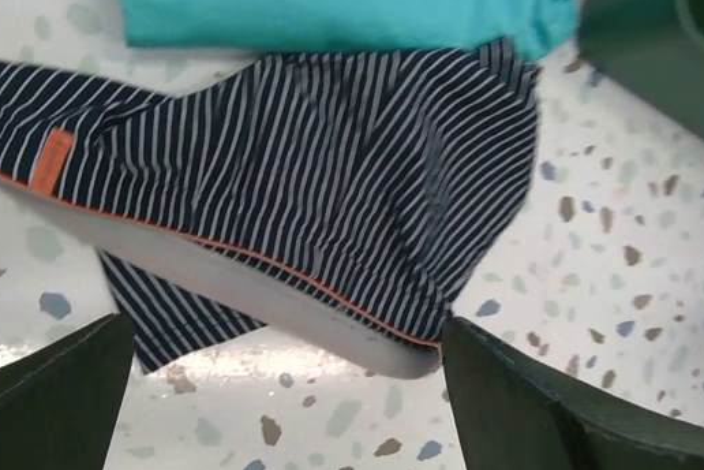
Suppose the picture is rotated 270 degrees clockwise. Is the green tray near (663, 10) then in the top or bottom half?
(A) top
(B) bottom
A

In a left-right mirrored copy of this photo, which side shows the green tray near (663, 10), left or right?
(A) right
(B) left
B

